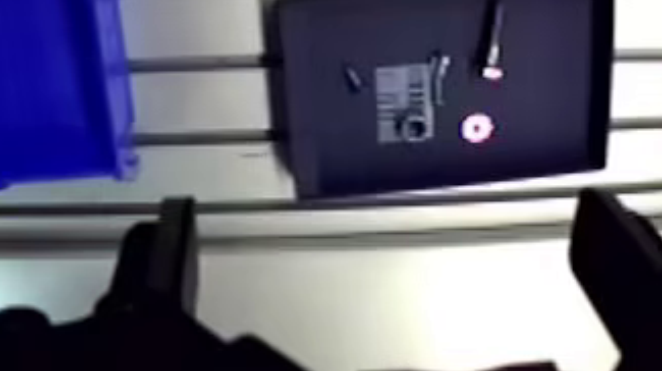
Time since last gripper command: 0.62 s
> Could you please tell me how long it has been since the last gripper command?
It has been 0.62 s since the last gripper command.
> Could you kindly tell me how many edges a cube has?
A cube has 12 edges.
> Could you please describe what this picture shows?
A dark gripper reaches over a pale, grooved surface towards a dark tray holding a few small items, with part of a blue container at the upper left.
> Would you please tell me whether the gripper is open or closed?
It is open.
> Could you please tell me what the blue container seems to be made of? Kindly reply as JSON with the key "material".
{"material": "plastic"}
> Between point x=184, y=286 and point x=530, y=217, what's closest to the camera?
Point x=184, y=286.
